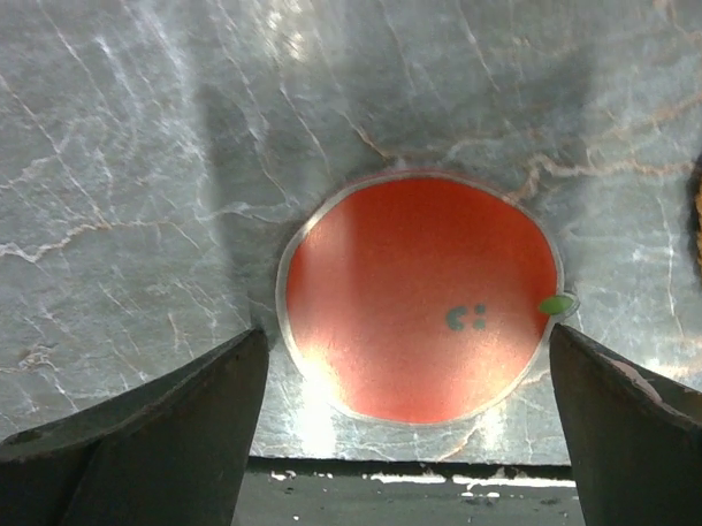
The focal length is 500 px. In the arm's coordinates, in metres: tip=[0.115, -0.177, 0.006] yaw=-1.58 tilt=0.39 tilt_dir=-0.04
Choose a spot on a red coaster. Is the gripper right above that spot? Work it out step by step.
Red coaster: pixel (419, 271)
Going straight down, the gripper lands at: (405, 339)
Error right in the image ~ 0.005 m
Error up in the image ~ 0.023 m
Image right, in the arm's axes = (cos(yaw), sin(yaw)) = (cos(-1.58), sin(-1.58)) = (-0.009, -1.000)
Image up, in the arm's axes = (-sin(yaw), cos(yaw)) = (1.000, -0.009)
Move = error right * image right + error up * image up = 0.005 * (-0.009, -1.000) + 0.023 * (1.000, -0.009) = (0.023, -0.005) m
Target = tip + move = (0.115, -0.177) + (0.023, -0.005) = (0.138, -0.182) m
Length of the move = sqrt(0.023**2 + (-0.005)**2) = 0.024 m
Lined up (within 0.02 m)? 0.024 >= 0.02, so no
